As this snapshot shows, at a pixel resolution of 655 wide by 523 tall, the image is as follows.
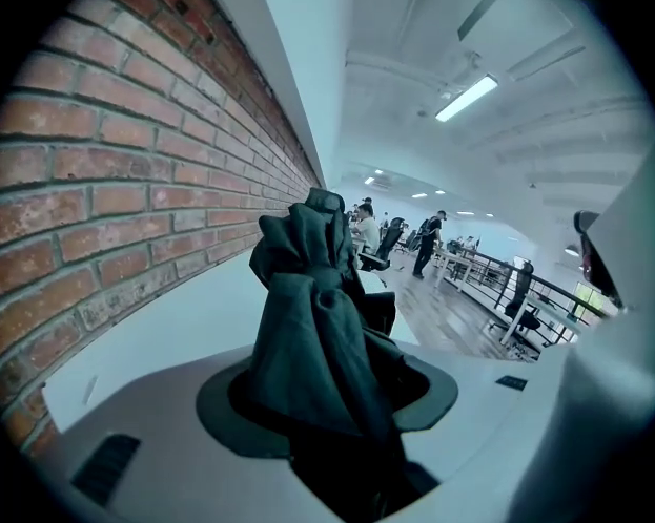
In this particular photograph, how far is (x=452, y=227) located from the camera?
400.1 centimetres

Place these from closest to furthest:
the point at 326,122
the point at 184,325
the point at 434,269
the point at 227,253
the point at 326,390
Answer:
the point at 326,390, the point at 184,325, the point at 227,253, the point at 326,122, the point at 434,269

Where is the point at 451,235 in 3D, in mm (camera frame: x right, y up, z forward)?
(3697, 771, 4040)

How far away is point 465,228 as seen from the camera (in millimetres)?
3816

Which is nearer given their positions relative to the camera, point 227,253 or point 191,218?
point 191,218

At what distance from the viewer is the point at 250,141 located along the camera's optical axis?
46.6 cm

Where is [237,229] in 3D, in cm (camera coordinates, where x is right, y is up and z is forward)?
(-34.4, 12.3, 55.1)

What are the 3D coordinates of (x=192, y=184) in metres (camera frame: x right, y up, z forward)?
(-0.328, 0.190, 0.295)

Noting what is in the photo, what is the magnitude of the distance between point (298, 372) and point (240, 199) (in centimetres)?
62.0

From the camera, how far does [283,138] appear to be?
0.71 m

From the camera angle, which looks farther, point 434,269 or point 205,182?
point 434,269

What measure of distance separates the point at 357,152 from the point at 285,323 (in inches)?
131.44

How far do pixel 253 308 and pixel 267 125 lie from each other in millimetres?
716

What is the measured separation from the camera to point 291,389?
6.3 centimetres

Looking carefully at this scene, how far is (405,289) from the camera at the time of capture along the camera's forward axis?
250.6 cm

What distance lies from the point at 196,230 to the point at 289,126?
76.9cm

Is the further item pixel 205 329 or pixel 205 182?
pixel 205 182

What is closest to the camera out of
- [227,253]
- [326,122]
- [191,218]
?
[191,218]

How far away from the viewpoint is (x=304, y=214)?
0.418 feet

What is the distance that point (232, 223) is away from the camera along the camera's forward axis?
20.31 inches

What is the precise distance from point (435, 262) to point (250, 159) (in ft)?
15.40

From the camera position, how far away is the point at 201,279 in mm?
363

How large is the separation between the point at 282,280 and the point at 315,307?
0.086 feet
